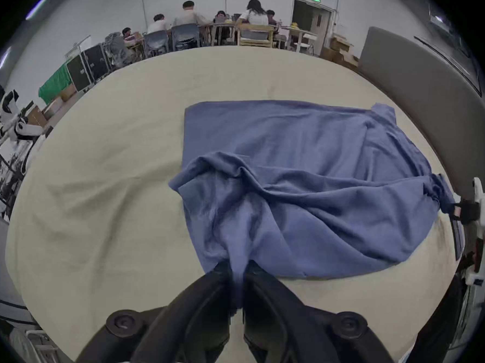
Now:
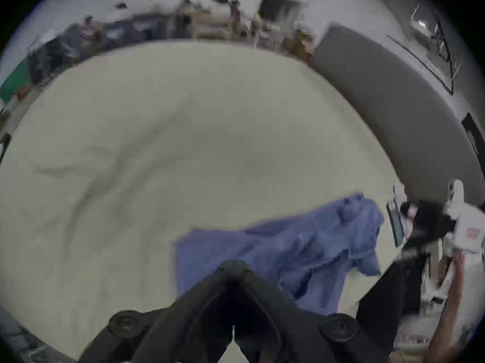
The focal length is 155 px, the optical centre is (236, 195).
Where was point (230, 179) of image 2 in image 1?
[335, 170]
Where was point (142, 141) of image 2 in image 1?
[226, 121]
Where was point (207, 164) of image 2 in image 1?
[309, 152]
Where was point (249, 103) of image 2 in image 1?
[325, 102]
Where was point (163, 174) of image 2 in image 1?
[262, 156]
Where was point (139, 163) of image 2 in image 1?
[227, 142]
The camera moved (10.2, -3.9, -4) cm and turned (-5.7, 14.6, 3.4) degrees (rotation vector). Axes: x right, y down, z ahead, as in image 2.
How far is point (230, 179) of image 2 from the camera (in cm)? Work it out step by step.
Match in image 1: (335, 170)
Lens distortion: too large to triangulate
Estimated depth ≈ 26.5 cm
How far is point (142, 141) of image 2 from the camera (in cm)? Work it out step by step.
Match in image 1: (226, 121)
Lens distortion: too large to triangulate
Estimated depth ≈ 25.9 cm
